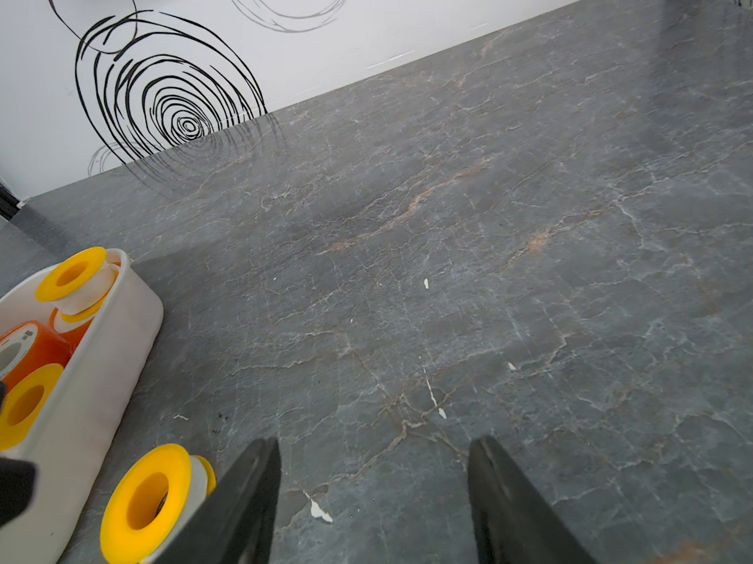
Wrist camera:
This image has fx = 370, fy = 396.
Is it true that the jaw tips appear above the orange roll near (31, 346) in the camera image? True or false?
false
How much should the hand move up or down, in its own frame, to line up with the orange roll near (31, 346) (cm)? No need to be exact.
down by 11
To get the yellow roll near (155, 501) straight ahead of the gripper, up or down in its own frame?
down
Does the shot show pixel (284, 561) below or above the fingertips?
below
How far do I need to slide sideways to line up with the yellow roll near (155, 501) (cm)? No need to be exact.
left by 14
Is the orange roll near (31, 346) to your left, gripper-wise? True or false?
true
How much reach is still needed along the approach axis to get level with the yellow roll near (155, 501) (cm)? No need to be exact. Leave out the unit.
7
